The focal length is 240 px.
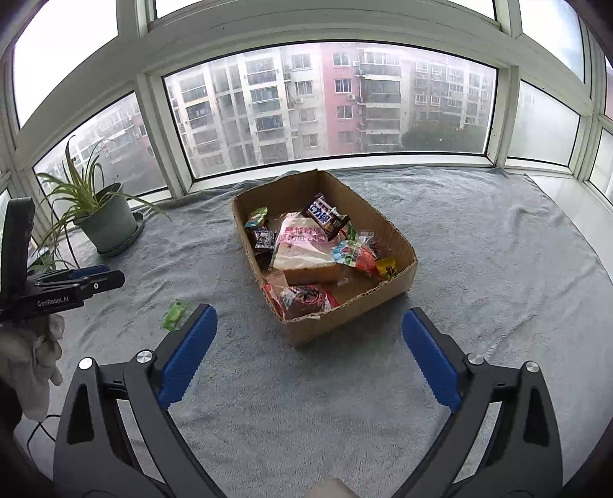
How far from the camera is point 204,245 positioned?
0.387 meters

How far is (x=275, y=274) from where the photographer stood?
276 mm

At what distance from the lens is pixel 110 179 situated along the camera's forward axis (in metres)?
0.489

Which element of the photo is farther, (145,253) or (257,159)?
(257,159)

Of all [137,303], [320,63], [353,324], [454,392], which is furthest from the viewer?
[320,63]

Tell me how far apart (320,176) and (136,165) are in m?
0.490

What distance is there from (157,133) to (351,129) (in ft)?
1.447

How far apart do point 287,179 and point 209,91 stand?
0.918 feet

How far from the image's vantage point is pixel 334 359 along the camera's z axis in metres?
0.230

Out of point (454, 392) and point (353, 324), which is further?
point (353, 324)

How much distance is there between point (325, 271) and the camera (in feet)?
0.915

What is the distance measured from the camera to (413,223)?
0.374 meters

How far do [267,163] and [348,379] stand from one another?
0.484m

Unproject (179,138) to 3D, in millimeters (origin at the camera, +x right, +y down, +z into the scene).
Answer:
(-304, -244, 461)

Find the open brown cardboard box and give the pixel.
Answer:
[402, 268]

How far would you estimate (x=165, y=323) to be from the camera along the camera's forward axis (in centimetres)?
27.3

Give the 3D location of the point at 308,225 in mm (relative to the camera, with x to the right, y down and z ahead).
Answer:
(0, -24, 329)

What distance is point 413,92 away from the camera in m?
0.432
